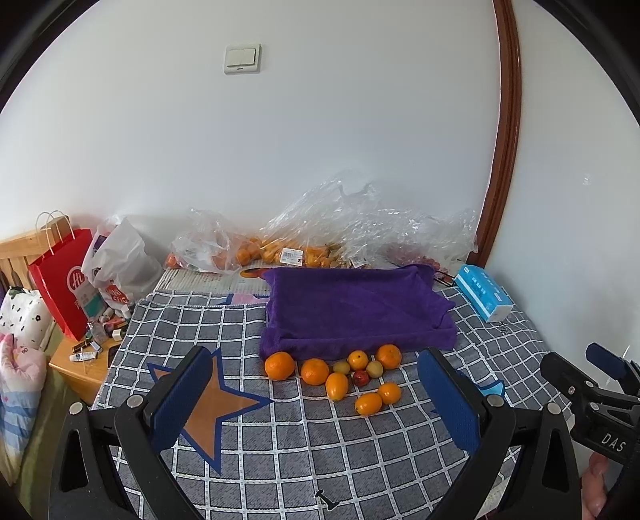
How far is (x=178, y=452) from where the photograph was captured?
210 mm

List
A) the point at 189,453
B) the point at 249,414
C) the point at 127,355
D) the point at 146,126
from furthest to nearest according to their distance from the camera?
the point at 146,126
the point at 127,355
the point at 249,414
the point at 189,453

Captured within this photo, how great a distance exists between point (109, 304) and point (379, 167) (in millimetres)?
888

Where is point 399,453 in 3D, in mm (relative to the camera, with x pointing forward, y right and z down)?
(242, 106, 222)

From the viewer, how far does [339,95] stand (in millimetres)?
480

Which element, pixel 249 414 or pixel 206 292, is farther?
pixel 206 292

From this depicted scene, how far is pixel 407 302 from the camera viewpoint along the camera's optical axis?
1.672 feet

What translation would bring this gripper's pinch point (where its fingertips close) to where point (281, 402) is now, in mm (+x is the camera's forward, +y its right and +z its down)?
(172, -47, 134)

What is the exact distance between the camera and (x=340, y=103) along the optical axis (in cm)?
49.2

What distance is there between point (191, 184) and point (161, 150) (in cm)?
13.8

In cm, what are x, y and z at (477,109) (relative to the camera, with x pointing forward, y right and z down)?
(49.7, 49.7, -52.0)

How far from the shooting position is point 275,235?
588mm

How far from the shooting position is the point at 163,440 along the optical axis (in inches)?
2.19

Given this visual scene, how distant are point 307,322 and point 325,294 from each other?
3.71 inches

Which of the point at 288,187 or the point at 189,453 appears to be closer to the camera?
the point at 189,453

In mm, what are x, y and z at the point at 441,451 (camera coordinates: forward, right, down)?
(240, 169, 234)

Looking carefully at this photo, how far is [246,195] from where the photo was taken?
594 mm

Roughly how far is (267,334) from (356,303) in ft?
0.70

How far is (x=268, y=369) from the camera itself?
1.060 feet

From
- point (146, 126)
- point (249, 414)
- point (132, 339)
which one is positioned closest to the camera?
point (249, 414)

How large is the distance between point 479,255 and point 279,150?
2.422 ft

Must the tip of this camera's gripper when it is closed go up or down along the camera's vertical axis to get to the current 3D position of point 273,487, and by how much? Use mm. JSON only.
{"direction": "down", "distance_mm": 201}

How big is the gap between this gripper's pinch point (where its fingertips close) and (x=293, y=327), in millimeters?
283

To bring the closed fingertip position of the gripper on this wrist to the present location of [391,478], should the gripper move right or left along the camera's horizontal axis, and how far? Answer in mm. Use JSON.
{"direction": "right", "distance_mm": 91}

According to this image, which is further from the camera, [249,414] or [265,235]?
[265,235]

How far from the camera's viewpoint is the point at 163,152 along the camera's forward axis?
0.50m

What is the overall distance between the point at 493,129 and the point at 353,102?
485 mm
